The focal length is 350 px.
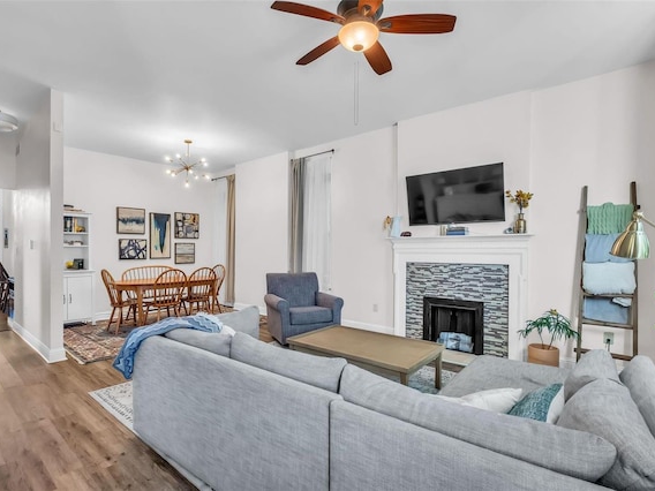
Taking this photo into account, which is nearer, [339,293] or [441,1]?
[441,1]

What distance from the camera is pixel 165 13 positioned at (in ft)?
7.99

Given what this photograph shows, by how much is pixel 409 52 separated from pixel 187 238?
571cm

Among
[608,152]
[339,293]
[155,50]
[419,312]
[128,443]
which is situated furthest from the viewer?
[339,293]

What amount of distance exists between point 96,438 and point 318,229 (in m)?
4.02

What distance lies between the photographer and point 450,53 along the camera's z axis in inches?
118

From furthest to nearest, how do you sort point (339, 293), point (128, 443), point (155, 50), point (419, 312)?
point (339, 293) → point (419, 312) → point (155, 50) → point (128, 443)

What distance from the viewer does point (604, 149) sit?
11.2 feet

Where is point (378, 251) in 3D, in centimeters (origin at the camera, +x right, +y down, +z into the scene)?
(72, 9, 492)

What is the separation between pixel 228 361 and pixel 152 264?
5746 millimetres

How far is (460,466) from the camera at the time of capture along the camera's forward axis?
3.20 feet

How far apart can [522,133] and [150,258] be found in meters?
6.31

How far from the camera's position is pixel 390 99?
393 centimetres

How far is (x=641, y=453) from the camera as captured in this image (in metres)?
0.86

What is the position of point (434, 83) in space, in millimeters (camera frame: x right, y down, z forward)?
(1074, -1640, 3545)

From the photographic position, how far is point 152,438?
6.61 feet

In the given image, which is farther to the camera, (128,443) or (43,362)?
(43,362)

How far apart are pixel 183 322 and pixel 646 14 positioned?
3.85 meters

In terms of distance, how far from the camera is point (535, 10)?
2.48 metres

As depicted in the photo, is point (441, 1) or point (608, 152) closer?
point (441, 1)

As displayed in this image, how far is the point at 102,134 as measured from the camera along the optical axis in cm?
493

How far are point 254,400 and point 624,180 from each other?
150 inches

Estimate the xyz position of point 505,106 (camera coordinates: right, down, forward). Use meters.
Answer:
(1.94, -1.52, 3.85)
